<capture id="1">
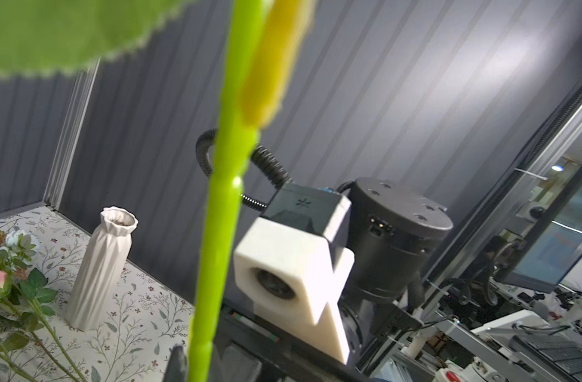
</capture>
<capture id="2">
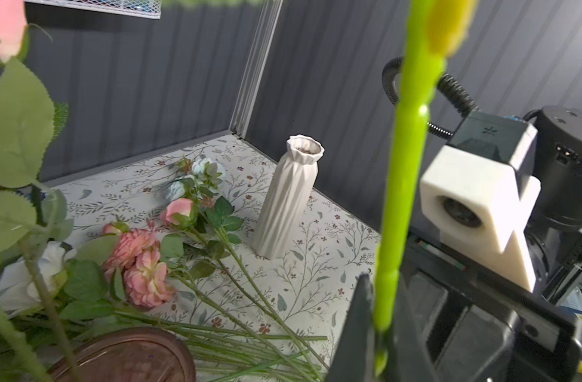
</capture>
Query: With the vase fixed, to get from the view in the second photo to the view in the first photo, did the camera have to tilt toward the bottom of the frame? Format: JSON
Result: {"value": "no"}
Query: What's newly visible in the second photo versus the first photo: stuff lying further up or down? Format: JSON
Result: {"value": "down"}
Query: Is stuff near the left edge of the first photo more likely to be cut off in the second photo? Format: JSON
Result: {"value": "no"}
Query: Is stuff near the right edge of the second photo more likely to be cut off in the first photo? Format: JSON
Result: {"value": "no"}
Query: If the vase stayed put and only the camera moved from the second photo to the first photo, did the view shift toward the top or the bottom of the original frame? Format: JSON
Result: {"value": "the top"}
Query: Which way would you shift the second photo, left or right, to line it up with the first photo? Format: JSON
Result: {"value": "left"}
